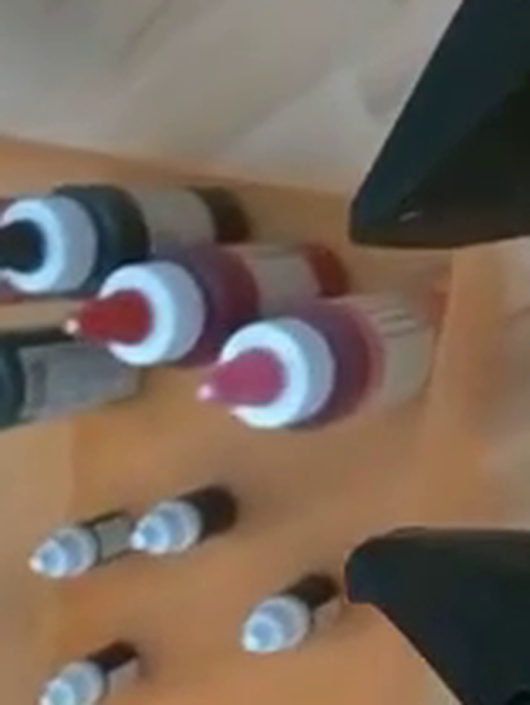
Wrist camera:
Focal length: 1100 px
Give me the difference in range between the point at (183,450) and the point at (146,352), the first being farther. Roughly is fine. 115 mm
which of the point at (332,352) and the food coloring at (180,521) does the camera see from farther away The food coloring at (180,521)
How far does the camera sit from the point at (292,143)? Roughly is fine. 382 mm
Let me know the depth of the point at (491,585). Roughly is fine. 75 mm
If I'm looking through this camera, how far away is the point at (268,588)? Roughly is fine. 403 mm
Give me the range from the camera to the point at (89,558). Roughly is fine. 409 mm
